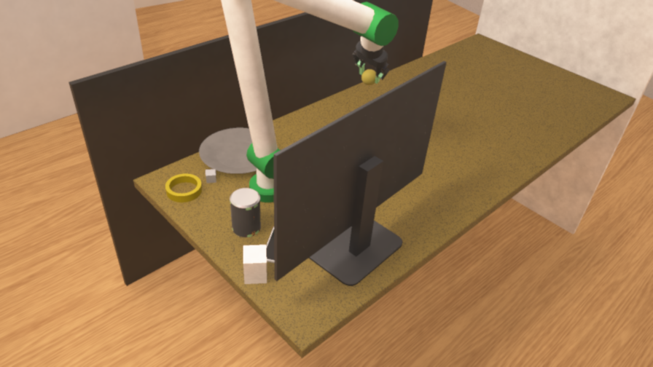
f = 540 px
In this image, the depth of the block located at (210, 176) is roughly 1.52 m.
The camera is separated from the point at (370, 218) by 1.29 m.
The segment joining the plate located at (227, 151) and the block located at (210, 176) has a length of 0.15 m.
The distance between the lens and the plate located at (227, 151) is 1.65 m.
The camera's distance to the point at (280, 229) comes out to 1.06 m.
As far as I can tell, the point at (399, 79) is 2.08 m from the camera.
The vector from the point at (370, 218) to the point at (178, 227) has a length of 0.51 m.
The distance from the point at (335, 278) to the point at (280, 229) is 0.29 m.
